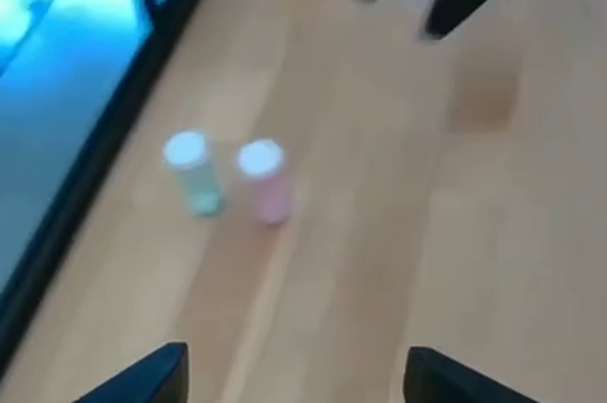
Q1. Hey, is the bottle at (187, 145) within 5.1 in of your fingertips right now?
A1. no

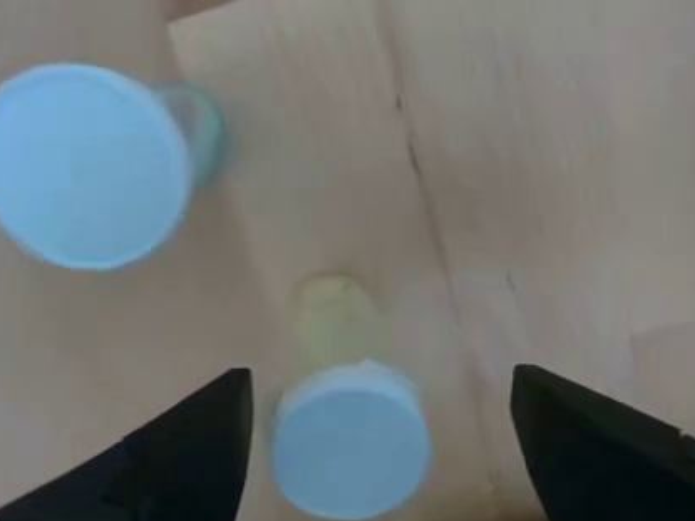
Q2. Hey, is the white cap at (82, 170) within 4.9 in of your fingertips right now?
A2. yes

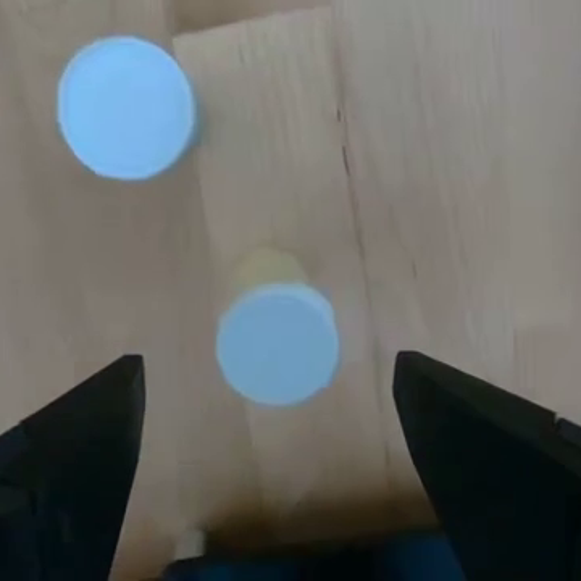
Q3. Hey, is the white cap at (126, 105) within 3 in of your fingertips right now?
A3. yes

